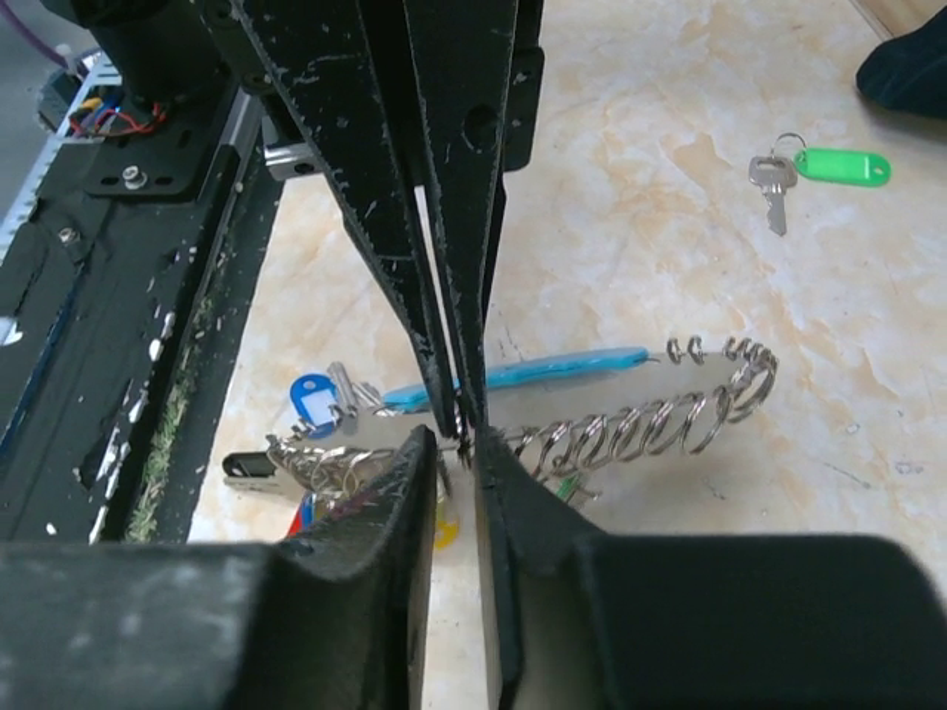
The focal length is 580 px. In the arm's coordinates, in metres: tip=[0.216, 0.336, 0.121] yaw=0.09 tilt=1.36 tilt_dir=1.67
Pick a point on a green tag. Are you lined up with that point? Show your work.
Green tag: pixel (860, 169)
Spot straight below the gripper: (478, 527)
Gap right in the image ~ 0.208 m
Gap up in the image ~ 0.184 m
Image right, in the arm's axes = (cos(yaw), sin(yaw)) = (cos(0.09), sin(0.09)) = (0.996, 0.090)
Image up, in the arm's axes = (-sin(yaw), cos(yaw)) = (-0.090, 0.996)
Move = gap right * image right + gap up * image up = 0.208 * (0.996, 0.090) + 0.184 * (-0.090, 0.996) = (0.191, 0.202) m
Target = tip + move = (0.216, 0.336) + (0.191, 0.202) = (0.407, 0.538) m
Distance to move = sqrt(0.191**2 + 0.202**2) = 0.278 m
Lined up (within 0.02 m)? 0.278 >= 0.02, so no
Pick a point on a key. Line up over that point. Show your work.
Key: pixel (774, 176)
Spot straight below the gripper: (478, 527)
Gap right in the image ~ 0.164 m
Gap up in the image ~ 0.184 m
Image right, in the arm's axes = (cos(yaw), sin(yaw)) = (cos(0.09), sin(0.09)) = (0.996, 0.090)
Image up, in the arm's axes = (-sin(yaw), cos(yaw)) = (-0.090, 0.996)
Move = gap right * image right + gap up * image up = 0.164 * (0.996, 0.090) + 0.184 * (-0.090, 0.996) = (0.147, 0.198) m
Target = tip + move = (0.216, 0.336) + (0.147, 0.198) = (0.363, 0.534) m
Distance to move = sqrt(0.147**2 + 0.198**2) = 0.247 m
Lined up to begin with (within 0.02 m)? 0.247 >= 0.02, so no
